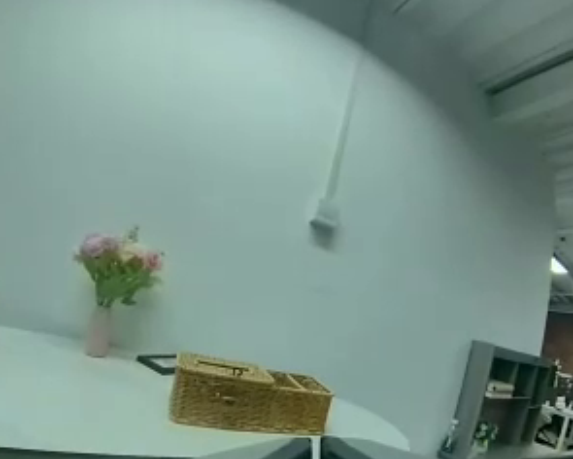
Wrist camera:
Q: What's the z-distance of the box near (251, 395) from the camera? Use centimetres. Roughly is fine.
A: 48 cm
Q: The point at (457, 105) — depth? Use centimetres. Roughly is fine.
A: 163 cm
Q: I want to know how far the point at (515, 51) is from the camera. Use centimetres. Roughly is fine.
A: 151 cm
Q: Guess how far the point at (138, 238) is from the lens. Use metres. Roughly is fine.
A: 0.88 m
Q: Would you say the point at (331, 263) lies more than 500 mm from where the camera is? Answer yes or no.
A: yes
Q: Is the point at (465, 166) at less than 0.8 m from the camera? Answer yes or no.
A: no
